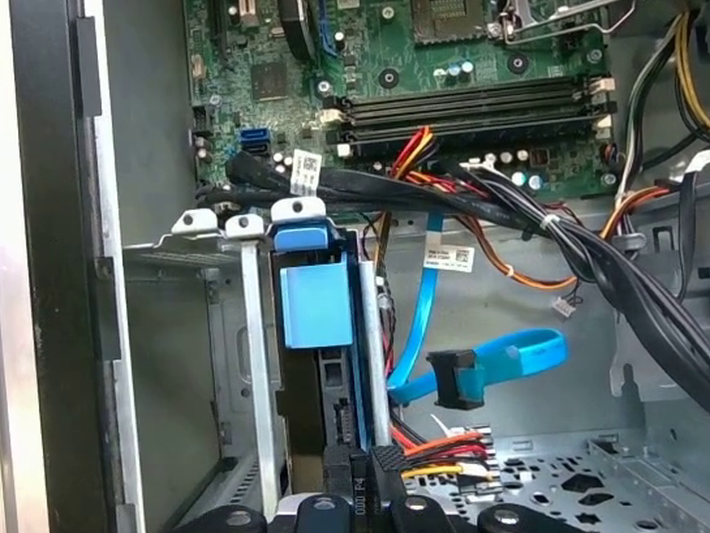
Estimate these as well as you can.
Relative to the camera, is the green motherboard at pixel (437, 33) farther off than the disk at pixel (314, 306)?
Yes
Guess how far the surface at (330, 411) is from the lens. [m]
0.168 meters from the camera.
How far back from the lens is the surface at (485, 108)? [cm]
Depth: 29.5 centimeters.
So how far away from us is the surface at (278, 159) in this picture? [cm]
The surface at (278, 159) sits about 29.8 centimeters away.
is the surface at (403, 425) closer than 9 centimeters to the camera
No
